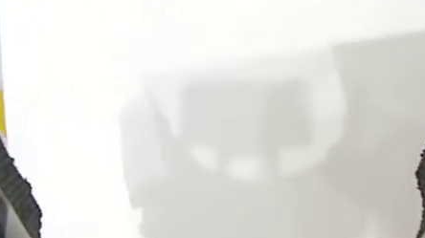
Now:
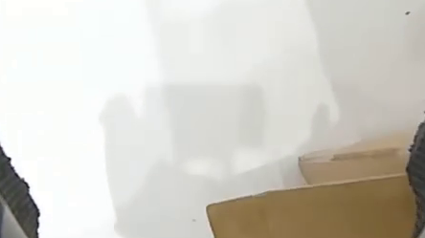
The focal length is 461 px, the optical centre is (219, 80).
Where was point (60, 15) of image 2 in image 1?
[157, 111]
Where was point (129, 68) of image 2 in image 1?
[222, 176]
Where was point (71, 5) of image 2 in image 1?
[168, 101]
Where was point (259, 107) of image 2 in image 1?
[353, 233]
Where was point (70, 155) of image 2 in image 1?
out of view
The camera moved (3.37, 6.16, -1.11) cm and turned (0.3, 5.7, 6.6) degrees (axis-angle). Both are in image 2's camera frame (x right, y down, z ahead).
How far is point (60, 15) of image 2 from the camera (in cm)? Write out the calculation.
Same point in image 1: (157, 111)
Lens distortion: small
With the camera's turn undone = (157, 111) rotated by (-0.3, -5.7, -6.6) degrees = (114, 124)
Disparity in y = 124 - 15 = 109 px
Pixels from centre = 124 - 80 = 44 px
Depth = (focal length * move down - pixels from centre * move ahead) / disparity = (461 * 6.16 - 44 * (-1.11)) / 109 = (2839.76 - (-48.84)) / 109 = 2888.6 / 109 = 26.5 cm
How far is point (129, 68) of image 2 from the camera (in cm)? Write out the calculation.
Same point in image 1: (222, 176)
Lens distortion: small
With the camera's turn undone = (222, 176) rotated by (-0.3, -5.7, -6.6) degrees = (187, 180)
Disparity in y = 180 - 68 = 112 px
Pixels from centre = 180 - 80 = 100 px
Depth = (focal length * move down - pixels from centre * move ahead) / disparity = (461 * 6.16 - 100 * (-1.11)) / 112 = (2839.76 - (-111)) / 112 = 2950.76 / 112 = 26.3 cm
